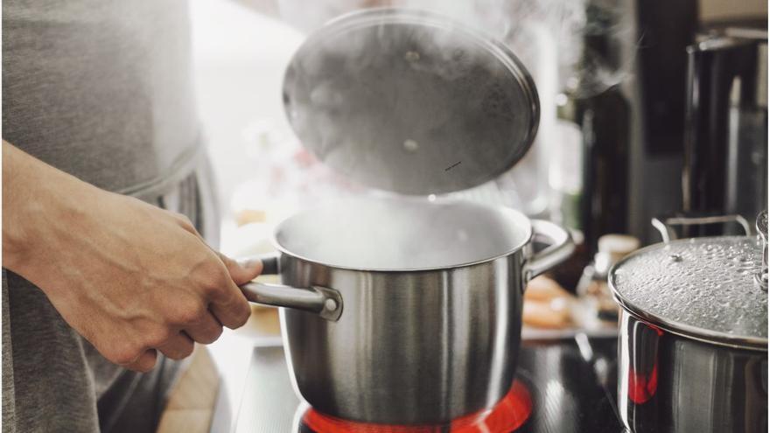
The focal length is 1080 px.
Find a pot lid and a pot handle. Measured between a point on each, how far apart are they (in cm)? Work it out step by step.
Pot lid: at (409, 102), depth ≈ 94.9 cm
Pot handle: at (293, 294), depth ≈ 78.4 cm
Difference across the image ≈ 17.9 cm
Depth difference = 94.9 - 78.4 = 16.5 cm
Straight-line distance = √(difference across the image² + depth difference²) = √(17.9² + 16.5²) = 24.3 cm
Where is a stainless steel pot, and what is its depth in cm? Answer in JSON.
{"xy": [406, 303], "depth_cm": 78.3}
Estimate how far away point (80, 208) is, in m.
0.75
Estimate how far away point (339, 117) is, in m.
0.97
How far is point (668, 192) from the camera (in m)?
1.26
